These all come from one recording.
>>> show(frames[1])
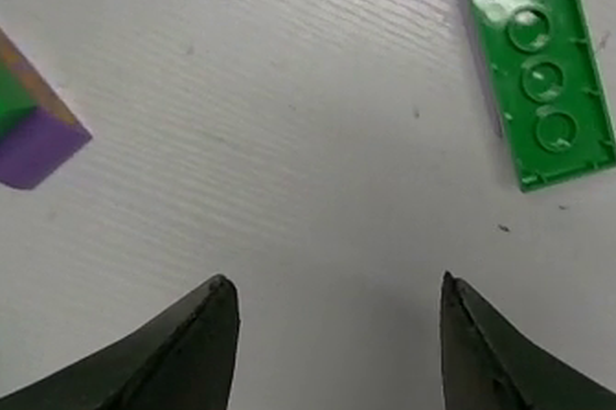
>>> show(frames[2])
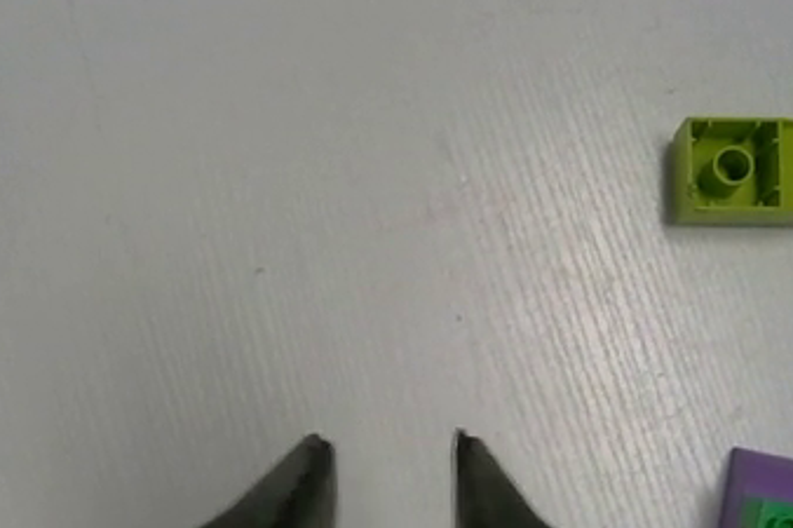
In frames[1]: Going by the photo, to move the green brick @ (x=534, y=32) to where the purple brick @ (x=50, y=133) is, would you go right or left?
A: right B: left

B: left

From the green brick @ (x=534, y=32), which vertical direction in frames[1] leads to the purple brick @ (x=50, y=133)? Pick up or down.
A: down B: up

A: down

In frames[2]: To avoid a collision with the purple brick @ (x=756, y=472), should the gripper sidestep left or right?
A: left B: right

A: left

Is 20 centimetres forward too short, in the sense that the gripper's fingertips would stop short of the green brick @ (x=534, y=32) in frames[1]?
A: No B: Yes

A: No

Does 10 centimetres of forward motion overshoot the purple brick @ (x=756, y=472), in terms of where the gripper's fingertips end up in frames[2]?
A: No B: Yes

B: Yes

